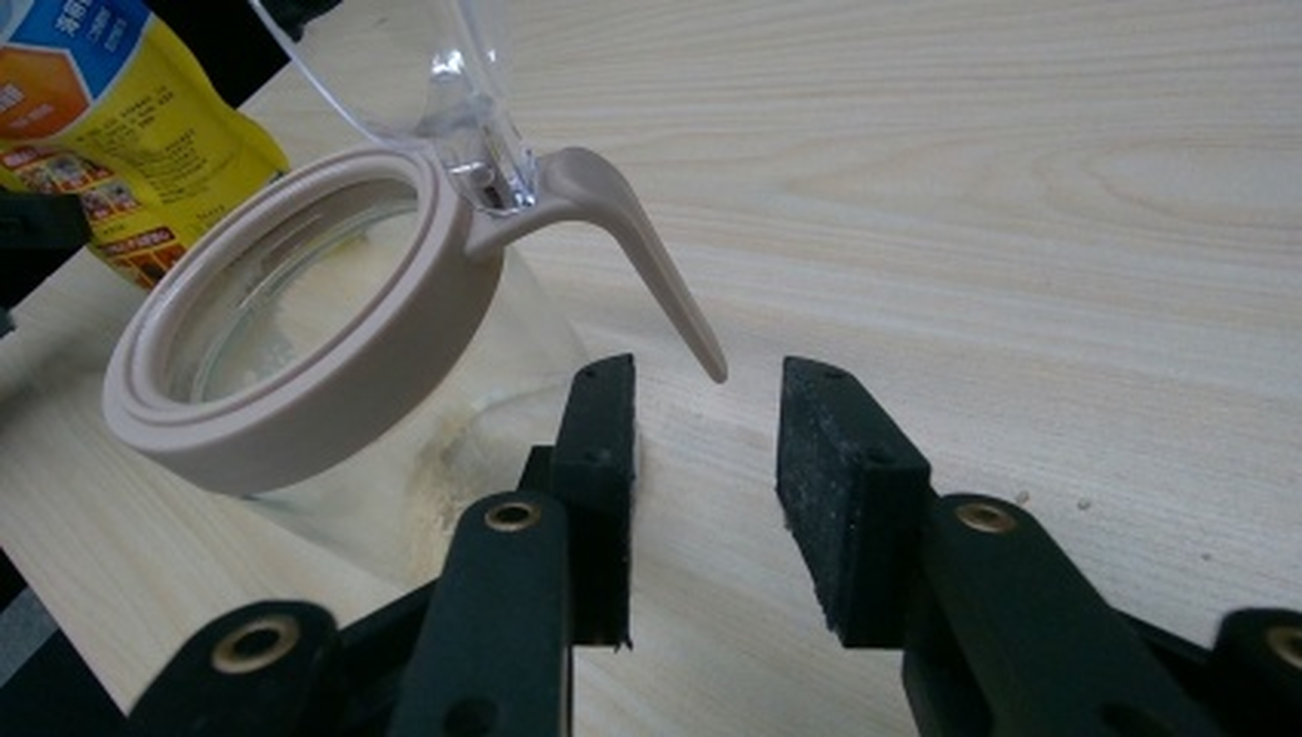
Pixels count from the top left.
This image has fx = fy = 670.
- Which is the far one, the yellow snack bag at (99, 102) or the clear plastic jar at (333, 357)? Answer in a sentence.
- Between the yellow snack bag at (99, 102) and the clear plastic jar at (333, 357), the one lying at greater depth is the yellow snack bag.
